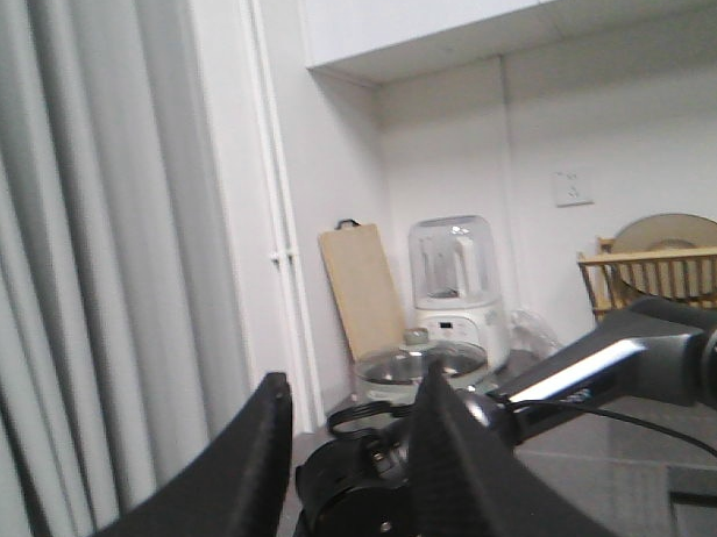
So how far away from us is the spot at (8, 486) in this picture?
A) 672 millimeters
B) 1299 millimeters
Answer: A) 672 millimeters
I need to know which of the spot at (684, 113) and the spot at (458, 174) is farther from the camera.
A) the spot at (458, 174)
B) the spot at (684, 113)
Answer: A) the spot at (458, 174)
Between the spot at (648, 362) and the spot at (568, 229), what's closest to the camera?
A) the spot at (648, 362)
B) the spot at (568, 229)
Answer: A) the spot at (648, 362)
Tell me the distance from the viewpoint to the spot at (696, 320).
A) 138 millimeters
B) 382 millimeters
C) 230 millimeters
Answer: B) 382 millimeters
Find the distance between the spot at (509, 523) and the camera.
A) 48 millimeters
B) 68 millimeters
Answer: B) 68 millimeters
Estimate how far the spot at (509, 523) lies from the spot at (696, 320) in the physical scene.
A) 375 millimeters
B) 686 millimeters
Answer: A) 375 millimeters
